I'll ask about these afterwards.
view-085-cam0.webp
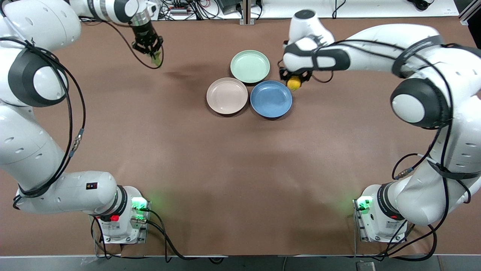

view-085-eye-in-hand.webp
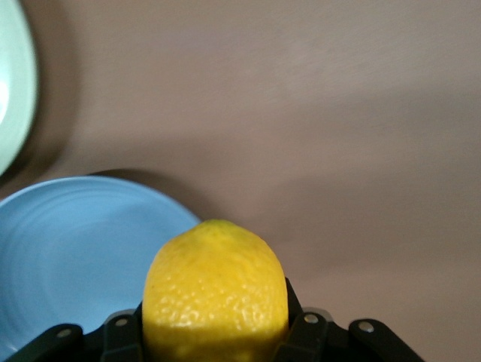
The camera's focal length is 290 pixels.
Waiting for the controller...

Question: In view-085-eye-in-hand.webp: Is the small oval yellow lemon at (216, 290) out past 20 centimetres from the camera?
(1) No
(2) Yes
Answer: (1) No

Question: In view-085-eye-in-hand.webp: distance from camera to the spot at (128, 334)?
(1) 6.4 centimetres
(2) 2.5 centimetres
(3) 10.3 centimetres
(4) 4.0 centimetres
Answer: (3) 10.3 centimetres

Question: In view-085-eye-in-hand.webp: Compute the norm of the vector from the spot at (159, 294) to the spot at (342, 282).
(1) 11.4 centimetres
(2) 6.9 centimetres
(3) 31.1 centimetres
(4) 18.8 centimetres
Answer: (4) 18.8 centimetres

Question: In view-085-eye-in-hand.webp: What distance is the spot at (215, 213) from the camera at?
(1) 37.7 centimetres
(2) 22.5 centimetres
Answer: (2) 22.5 centimetres

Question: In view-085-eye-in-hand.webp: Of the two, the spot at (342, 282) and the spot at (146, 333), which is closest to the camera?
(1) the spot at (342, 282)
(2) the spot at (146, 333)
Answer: (2) the spot at (146, 333)

